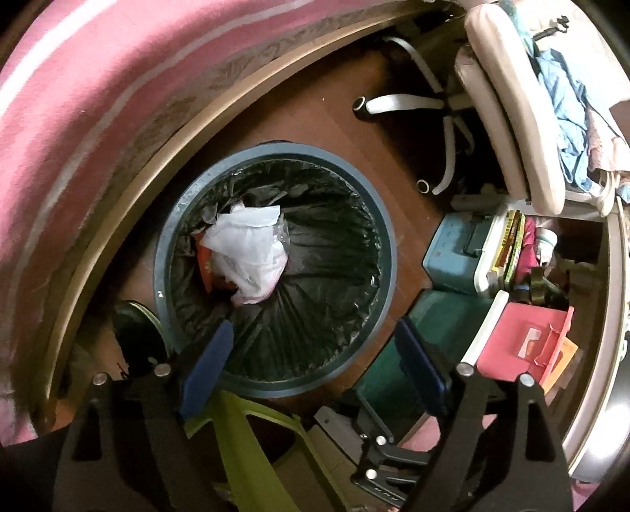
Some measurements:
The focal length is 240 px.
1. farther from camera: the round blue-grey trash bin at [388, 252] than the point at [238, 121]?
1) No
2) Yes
1
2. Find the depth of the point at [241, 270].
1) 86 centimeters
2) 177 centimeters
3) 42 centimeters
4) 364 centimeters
3
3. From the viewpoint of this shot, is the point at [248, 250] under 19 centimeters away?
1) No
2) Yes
1
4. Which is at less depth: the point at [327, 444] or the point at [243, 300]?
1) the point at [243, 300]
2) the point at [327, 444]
1
